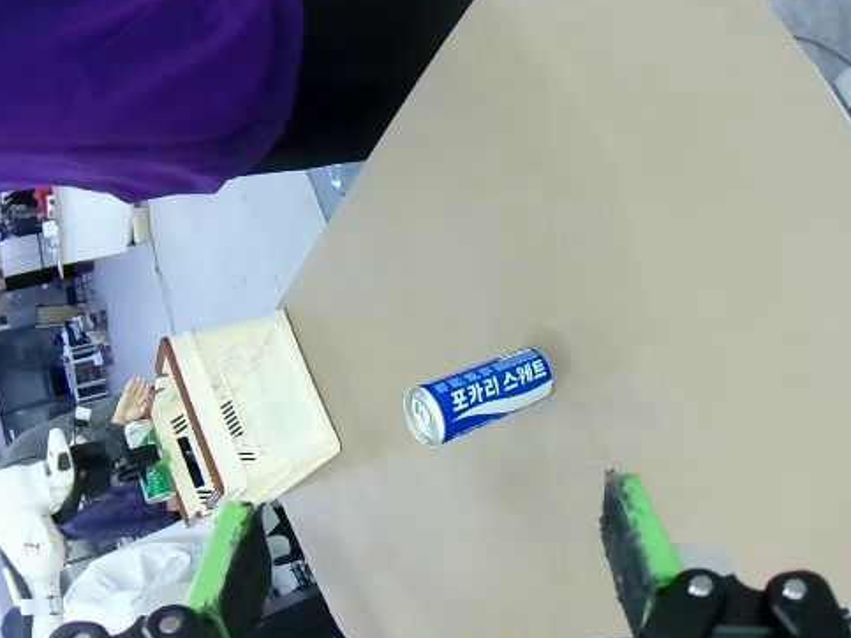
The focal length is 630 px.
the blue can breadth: 47 millimetres.
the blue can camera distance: 507 millimetres.
